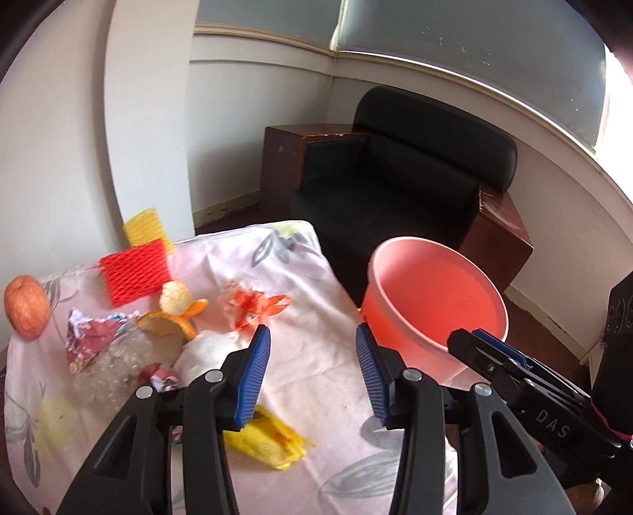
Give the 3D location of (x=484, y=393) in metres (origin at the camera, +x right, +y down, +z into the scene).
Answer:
(0.057, 0.042, 0.059)

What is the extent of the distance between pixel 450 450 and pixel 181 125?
94.4cm

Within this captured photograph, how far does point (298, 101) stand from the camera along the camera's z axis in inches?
45.35

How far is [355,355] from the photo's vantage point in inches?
9.35

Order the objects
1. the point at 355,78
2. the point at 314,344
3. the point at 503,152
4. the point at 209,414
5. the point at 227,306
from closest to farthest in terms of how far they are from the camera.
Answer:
the point at 209,414
the point at 227,306
the point at 314,344
the point at 503,152
the point at 355,78

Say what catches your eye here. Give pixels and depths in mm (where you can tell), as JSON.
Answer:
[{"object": "apple", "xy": [27, 312]}, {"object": "yellow bag", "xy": [273, 442], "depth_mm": 137}]

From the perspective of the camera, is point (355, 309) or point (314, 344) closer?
point (314, 344)

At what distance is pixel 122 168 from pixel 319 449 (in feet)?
2.688

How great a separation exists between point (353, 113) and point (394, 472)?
1.584 meters

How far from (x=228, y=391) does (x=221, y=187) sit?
1.252m

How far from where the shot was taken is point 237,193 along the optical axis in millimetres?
1248

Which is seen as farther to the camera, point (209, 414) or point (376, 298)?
point (376, 298)

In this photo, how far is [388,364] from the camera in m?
0.084

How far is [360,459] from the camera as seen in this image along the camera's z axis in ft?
0.523

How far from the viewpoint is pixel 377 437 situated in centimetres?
17.5

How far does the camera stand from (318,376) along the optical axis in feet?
0.719

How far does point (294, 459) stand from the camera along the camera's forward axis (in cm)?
14.8

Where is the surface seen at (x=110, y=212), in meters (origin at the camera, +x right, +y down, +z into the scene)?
(-0.736, -0.201, 0.631)
